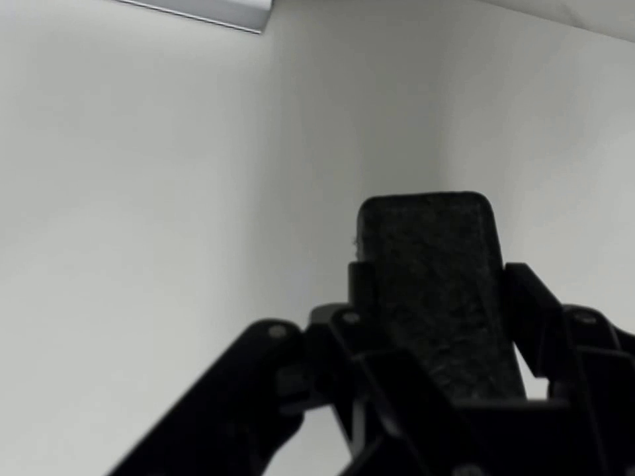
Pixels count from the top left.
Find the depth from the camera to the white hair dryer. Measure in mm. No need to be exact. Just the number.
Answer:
Can't see any white hair dryer
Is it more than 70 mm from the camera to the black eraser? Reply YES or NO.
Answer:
YES
